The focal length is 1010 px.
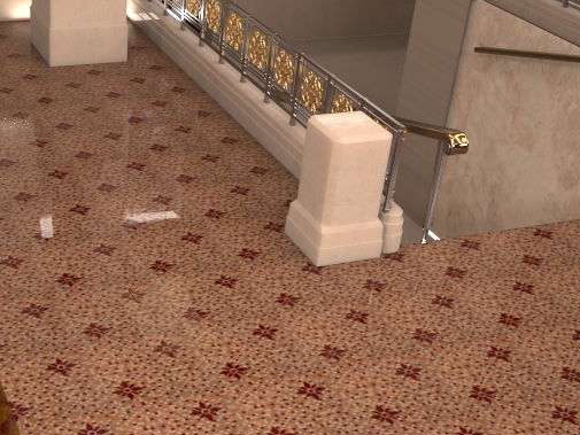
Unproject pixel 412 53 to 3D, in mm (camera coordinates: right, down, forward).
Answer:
(1519, -2044, 13147)

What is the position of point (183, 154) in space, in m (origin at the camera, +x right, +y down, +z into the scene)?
(-0.78, -0.46, 7.39)

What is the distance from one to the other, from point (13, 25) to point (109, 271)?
15.1 feet

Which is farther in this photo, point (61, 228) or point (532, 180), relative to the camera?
point (532, 180)

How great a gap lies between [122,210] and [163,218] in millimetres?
282

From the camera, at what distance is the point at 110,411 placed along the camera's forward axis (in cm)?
469

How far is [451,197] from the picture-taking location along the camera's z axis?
12846 millimetres

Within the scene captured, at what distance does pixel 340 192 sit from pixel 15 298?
197 cm

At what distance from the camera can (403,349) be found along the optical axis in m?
5.46

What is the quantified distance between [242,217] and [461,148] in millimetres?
1445

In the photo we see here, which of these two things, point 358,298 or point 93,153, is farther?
point 93,153

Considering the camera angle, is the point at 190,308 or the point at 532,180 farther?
the point at 532,180

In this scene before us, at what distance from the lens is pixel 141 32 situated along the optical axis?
32.1ft

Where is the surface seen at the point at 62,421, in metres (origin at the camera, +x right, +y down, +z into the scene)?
(-1.05, 0.95, 4.58)

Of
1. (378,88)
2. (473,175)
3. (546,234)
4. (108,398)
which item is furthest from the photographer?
(378,88)

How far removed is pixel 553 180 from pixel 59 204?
6.38m

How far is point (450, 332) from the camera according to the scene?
18.6 feet

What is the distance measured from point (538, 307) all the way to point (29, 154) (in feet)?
11.8

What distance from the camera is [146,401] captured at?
4.79 m

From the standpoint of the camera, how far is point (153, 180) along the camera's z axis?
695 cm

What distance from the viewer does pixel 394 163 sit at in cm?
616

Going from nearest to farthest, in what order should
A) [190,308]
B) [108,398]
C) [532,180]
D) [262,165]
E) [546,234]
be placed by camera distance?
[108,398], [190,308], [546,234], [262,165], [532,180]

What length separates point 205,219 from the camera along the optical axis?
652cm
